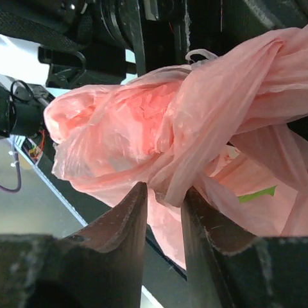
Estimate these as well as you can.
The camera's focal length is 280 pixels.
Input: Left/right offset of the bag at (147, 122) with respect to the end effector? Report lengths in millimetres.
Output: left 7
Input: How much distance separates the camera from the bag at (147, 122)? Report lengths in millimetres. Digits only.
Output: 113
